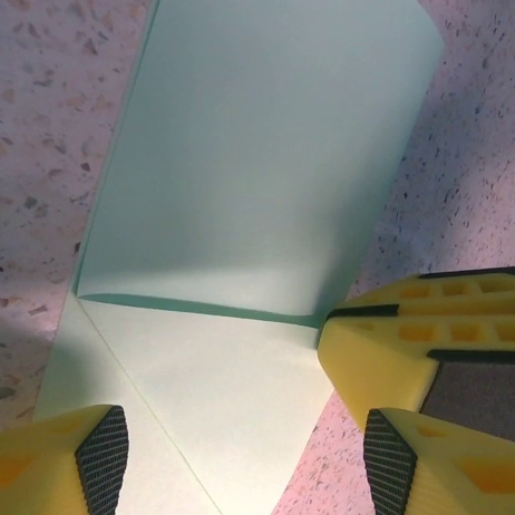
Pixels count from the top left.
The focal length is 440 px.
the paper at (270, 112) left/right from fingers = 0.5 cm right
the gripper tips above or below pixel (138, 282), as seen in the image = Below
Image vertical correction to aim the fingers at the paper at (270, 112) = Up
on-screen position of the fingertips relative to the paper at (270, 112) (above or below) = Below
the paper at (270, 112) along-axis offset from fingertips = 4.4 cm
